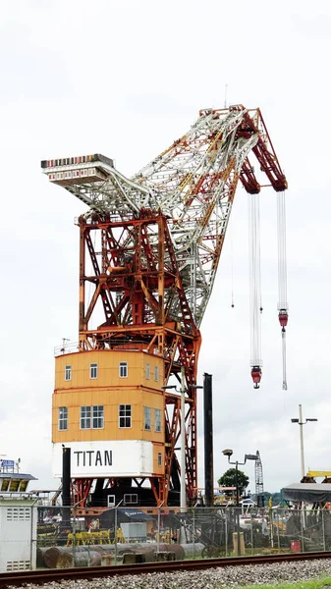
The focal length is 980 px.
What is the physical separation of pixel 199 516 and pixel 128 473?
30510 millimetres

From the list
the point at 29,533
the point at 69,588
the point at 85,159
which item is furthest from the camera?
the point at 85,159

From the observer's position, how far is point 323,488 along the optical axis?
61906mm

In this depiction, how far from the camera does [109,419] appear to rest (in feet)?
256

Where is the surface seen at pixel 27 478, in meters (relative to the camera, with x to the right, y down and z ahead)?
(-8.13, 10.89, 57.88)

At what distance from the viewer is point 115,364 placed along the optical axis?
260 feet

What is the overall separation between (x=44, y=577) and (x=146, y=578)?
3400 millimetres

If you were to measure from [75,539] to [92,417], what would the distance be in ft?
133

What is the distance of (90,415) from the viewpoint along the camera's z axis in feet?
258

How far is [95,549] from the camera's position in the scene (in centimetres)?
4178

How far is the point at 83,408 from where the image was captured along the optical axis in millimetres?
78875

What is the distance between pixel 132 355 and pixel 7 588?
169ft

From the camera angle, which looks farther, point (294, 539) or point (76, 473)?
point (76, 473)

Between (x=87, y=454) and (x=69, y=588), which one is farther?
(x=87, y=454)

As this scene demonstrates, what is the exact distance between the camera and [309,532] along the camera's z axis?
52625mm

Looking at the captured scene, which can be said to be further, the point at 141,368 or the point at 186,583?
the point at 141,368

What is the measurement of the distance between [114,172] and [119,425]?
20286 millimetres

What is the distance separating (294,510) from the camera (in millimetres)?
51031

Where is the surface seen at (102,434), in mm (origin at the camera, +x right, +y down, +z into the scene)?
(-5003, 11139, 77875)

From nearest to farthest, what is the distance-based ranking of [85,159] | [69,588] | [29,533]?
[69,588], [29,533], [85,159]

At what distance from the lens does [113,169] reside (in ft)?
257

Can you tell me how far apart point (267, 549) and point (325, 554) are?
563 cm

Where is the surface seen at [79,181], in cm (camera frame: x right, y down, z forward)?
(-692, -908, 7831)
